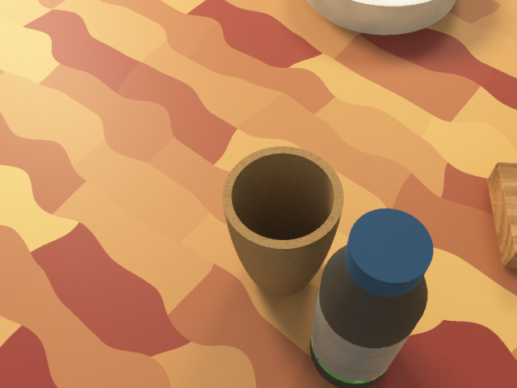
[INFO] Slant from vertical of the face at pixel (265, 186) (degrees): 5
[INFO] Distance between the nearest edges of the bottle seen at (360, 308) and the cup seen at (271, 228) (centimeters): 1.2
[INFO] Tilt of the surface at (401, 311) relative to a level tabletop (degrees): 70
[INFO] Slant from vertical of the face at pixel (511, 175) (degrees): 90
